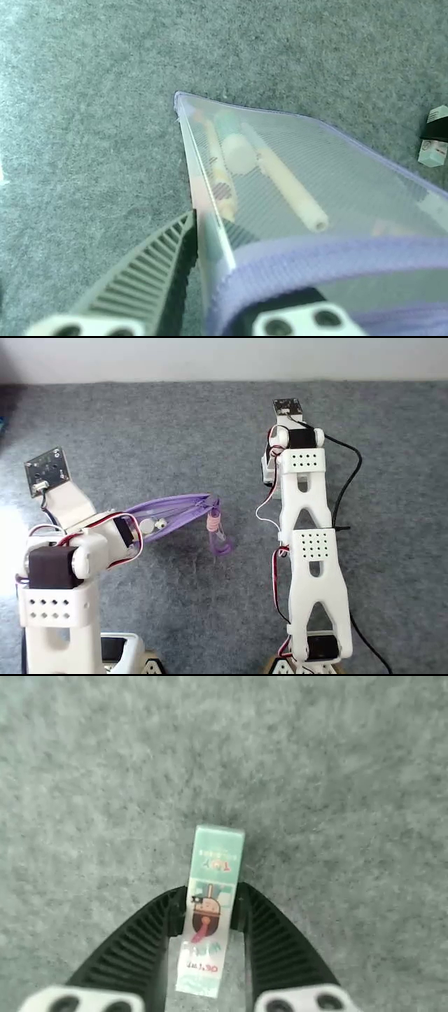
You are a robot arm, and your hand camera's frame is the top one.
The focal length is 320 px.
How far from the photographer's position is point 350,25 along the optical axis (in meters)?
0.274

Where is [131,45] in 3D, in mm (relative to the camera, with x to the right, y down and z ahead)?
(-65, -91, 242)

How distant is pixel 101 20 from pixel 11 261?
192 millimetres

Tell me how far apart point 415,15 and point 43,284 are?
38.5cm

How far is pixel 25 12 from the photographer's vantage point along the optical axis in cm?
22.4

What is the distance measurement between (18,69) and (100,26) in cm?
6.6

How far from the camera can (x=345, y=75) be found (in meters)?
0.282

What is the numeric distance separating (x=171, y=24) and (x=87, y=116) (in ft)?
0.313

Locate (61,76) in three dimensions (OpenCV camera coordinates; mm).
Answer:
(-114, -65, 234)

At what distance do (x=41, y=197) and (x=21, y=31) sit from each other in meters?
0.120

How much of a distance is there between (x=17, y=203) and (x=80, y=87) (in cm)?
9.7

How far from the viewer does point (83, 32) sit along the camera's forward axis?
0.764 feet

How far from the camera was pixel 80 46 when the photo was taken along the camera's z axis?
9.21 inches

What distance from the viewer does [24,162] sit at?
0.235m

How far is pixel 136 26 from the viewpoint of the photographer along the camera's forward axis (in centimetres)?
24.0

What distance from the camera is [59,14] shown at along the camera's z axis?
22.8 cm

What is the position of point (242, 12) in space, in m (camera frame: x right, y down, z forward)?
(0.020, -0.122, 0.256)

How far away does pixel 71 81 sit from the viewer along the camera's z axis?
235 mm
